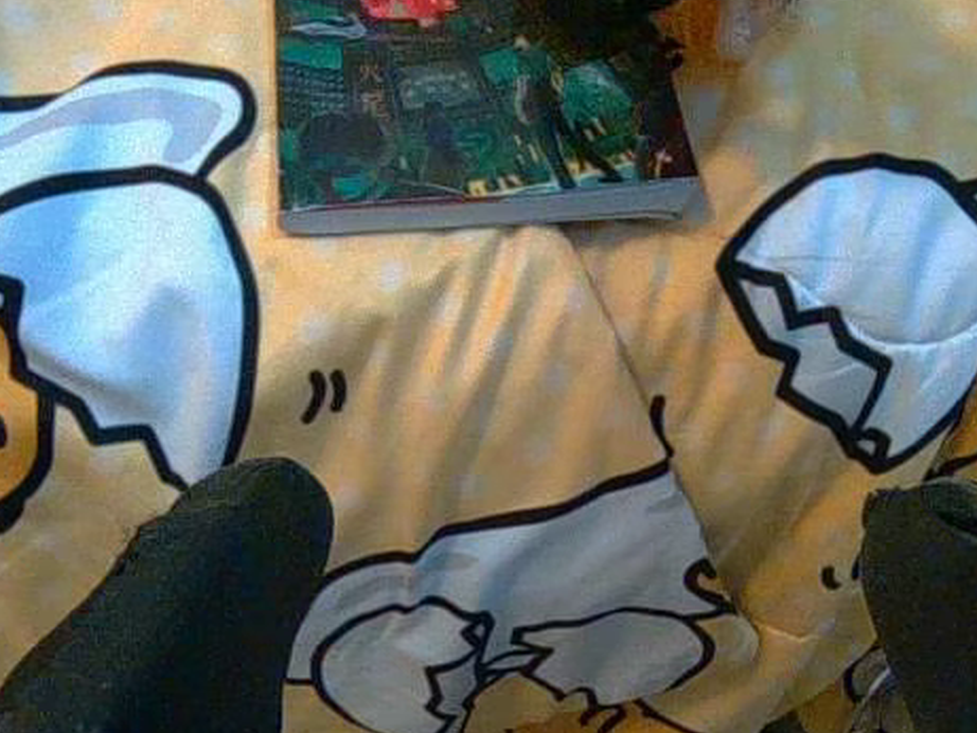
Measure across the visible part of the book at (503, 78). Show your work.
Actual size ≈ 12.3 cm
Edges: (279, 84), (628, 76)
Size in pixels = √((628 − 279)² + (84 − 76)²) = 349 px
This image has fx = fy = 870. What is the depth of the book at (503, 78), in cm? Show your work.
Depth = focal length × actual size ÷ size in pixels = 870 × 12.3 ÷ 349 = 30.7 cm
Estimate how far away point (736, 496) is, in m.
0.350
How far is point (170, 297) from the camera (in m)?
0.285
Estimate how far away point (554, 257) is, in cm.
30.1
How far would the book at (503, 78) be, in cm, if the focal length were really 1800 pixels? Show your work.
Depth = focal length × actual size ÷ size in pixels = 1800 × 12.3 ÷ 349 = 63.4 cm
